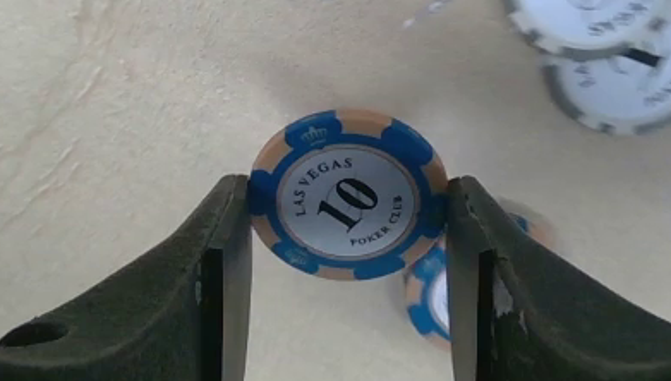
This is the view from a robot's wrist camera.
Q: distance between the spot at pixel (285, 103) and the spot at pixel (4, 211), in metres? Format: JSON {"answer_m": 0.082}
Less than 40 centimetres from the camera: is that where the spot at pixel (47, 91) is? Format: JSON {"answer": true}
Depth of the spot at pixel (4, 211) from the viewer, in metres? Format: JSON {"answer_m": 0.199}
